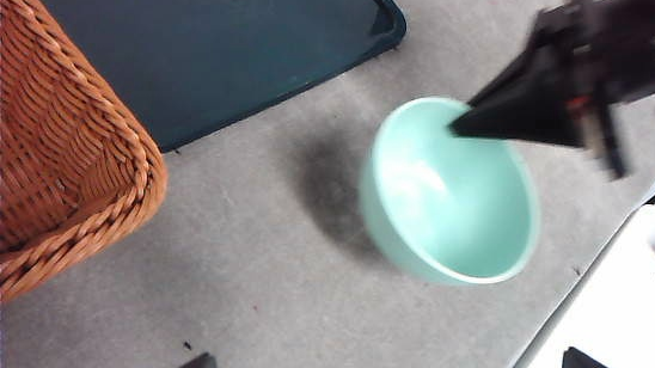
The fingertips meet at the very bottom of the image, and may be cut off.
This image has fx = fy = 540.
Say whether the tray at (x=204, y=31) is less than 700 mm from the pincer tips. Yes or no? -> yes
